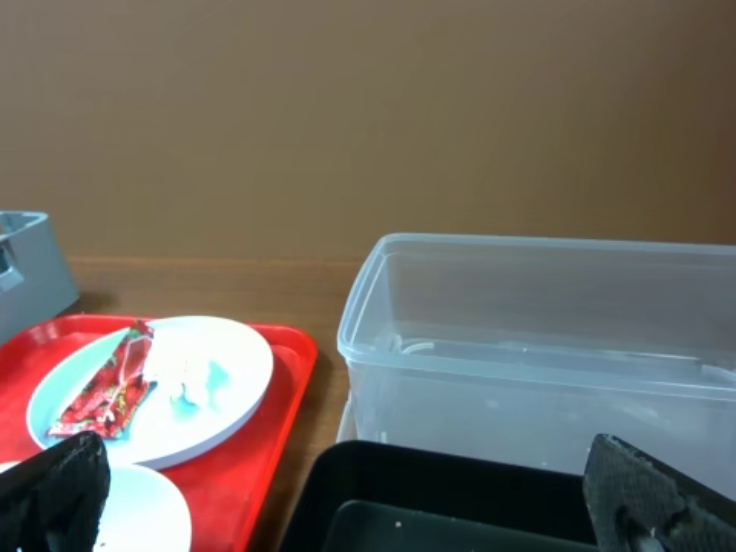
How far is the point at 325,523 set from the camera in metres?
0.286

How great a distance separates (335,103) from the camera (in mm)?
554

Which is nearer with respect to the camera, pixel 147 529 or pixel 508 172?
pixel 147 529

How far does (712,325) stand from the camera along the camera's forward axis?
40.2 centimetres

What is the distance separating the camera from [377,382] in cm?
28.1

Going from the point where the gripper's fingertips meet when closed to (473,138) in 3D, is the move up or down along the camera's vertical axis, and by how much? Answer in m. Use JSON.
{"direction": "up", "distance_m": 0.187}

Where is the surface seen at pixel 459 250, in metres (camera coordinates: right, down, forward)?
(0.074, -0.021, 0.413)

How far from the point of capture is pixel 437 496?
29.0cm

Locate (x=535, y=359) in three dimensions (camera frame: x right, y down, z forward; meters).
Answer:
(0.142, 0.071, 0.429)

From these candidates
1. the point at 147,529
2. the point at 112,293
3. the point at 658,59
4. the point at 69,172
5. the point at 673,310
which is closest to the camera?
the point at 147,529

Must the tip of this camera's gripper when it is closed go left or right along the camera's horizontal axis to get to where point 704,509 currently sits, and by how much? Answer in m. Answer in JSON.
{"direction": "right", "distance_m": 0.049}

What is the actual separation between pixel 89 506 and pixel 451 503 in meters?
0.243

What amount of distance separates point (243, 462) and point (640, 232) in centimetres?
49.8

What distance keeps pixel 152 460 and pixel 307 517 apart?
0.119 meters

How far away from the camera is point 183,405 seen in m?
0.381

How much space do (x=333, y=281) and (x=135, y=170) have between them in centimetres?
29.2

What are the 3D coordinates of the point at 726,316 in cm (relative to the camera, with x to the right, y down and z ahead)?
(27.8, 3.2, 39.6)

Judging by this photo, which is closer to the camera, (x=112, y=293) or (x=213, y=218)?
(x=112, y=293)

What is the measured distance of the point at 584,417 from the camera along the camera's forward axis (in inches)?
10.22

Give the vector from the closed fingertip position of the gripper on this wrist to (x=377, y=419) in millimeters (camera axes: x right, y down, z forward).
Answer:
(10, 51, 202)

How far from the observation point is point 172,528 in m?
0.250

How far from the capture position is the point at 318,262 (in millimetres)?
629

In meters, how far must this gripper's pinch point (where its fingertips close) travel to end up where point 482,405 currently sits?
0.191

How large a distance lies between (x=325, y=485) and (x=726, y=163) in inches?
20.87

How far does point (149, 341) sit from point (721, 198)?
2.004ft

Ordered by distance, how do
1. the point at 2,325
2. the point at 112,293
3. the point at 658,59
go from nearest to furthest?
the point at 2,325, the point at 658,59, the point at 112,293

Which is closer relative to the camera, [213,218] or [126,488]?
[126,488]
